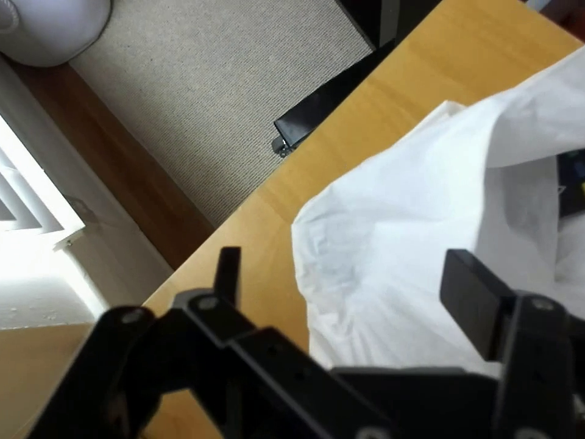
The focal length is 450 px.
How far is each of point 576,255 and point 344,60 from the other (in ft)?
3.18

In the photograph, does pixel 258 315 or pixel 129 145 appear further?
pixel 129 145

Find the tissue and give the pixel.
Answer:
[387,243]

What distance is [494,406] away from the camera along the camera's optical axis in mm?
88

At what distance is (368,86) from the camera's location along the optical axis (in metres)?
0.28

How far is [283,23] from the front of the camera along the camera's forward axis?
115.5 centimetres

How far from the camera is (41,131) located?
1.10 metres

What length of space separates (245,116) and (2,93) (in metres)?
0.62

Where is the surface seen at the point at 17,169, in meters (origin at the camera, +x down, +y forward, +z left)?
(-0.070, 0.591, 0.380)

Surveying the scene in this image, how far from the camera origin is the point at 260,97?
1130 millimetres

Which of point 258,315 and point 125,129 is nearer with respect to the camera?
point 258,315

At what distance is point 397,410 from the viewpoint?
0.09 meters

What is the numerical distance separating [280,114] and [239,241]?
0.88 metres

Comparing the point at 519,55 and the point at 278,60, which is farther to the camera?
the point at 278,60

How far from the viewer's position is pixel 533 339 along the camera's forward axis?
0.335 feet

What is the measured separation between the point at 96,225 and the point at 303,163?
768 millimetres

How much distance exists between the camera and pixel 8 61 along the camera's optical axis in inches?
50.33

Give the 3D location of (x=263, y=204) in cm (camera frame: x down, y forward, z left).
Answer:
(-0.9, 27.9, 1.8)
